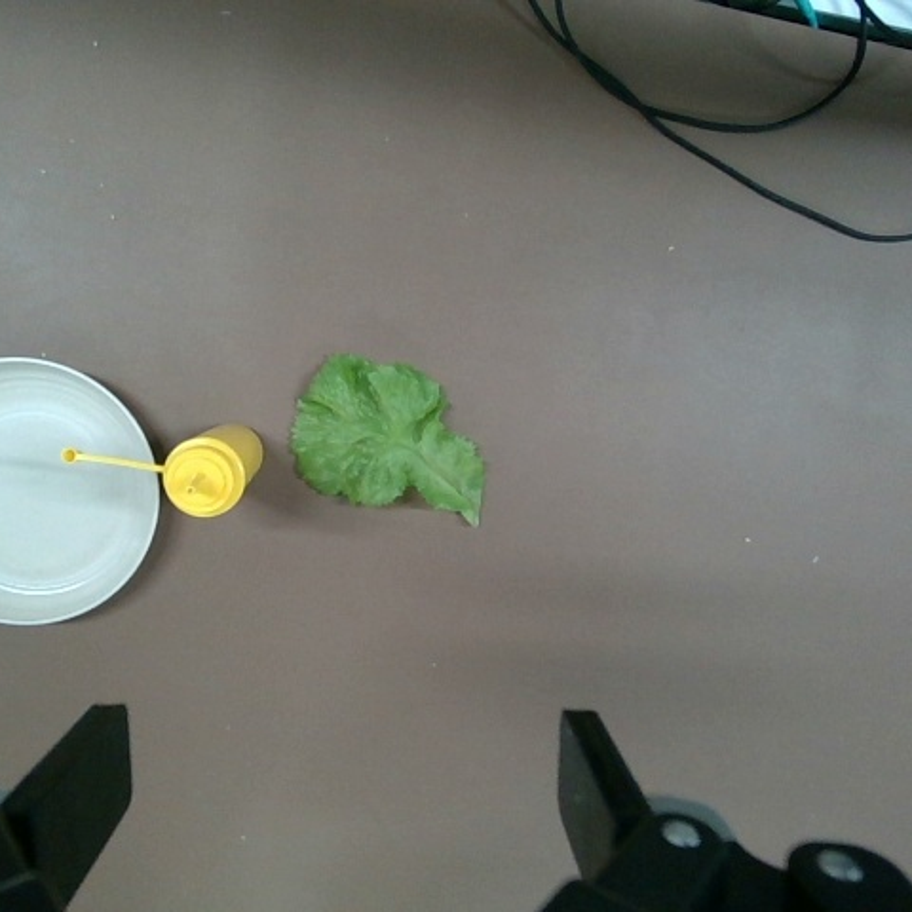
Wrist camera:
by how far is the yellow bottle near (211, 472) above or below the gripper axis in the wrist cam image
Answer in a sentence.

On the wrist cam picture, the yellow bottle near (211, 472) is away from where the fingers aim, vertically, by 2.2 cm up.

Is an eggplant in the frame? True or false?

False.

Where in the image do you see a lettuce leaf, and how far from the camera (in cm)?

(386, 436), 56.5 cm

